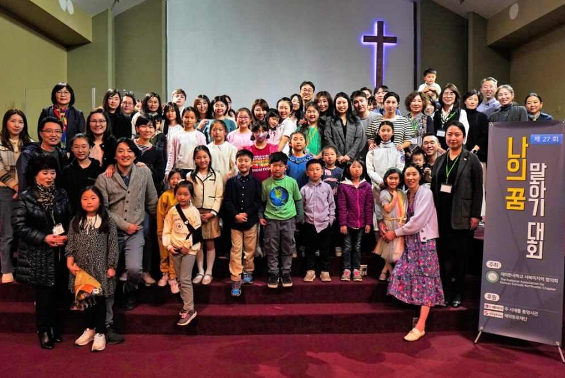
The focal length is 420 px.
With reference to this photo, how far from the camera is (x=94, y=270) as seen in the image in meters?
3.11

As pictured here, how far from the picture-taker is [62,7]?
724 centimetres

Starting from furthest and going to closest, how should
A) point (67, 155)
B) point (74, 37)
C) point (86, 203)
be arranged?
point (74, 37) > point (67, 155) > point (86, 203)

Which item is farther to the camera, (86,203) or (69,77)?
(69,77)

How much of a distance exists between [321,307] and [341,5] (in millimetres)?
7209

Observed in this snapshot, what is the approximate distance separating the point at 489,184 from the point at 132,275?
3.01 metres

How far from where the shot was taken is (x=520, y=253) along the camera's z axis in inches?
128

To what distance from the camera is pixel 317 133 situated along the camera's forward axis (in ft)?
15.1

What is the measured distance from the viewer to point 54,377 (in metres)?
2.74

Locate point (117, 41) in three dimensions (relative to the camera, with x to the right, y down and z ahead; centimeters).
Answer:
(-343, -308, 866)

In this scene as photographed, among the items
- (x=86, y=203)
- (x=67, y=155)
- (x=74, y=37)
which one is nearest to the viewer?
(x=86, y=203)

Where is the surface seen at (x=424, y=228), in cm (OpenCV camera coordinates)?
(119, 33, 351)

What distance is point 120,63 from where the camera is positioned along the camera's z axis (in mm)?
8652

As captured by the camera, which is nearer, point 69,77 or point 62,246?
point 62,246

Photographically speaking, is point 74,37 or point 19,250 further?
point 74,37

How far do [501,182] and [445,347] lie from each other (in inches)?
53.8

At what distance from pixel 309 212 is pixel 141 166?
1567mm

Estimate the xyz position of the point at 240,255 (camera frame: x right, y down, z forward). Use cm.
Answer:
(-38, 59, 372)

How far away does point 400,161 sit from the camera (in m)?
4.23

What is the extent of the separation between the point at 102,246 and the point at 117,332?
80 centimetres

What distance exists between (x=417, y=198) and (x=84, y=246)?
106 inches

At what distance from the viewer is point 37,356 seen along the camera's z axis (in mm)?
3035

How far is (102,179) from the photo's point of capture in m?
3.42
